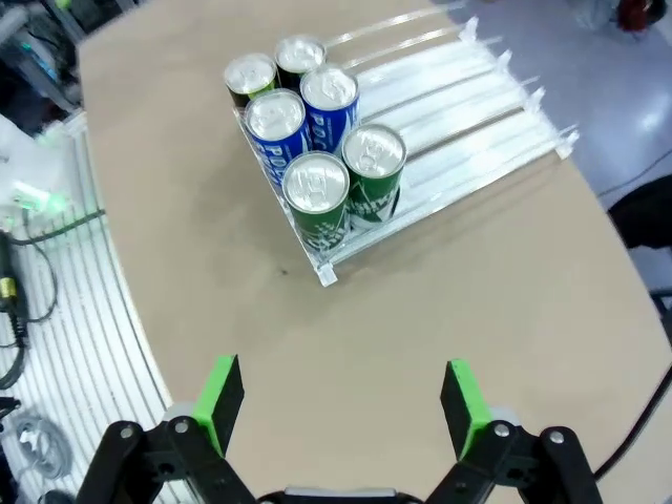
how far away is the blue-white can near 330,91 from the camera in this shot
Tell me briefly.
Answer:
Around 12.1 inches.
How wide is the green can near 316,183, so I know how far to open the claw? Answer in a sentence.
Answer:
I'd put it at 1.8 inches.
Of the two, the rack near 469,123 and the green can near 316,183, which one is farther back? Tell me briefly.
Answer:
The rack.
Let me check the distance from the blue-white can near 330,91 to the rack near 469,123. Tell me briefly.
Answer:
~9.0 inches
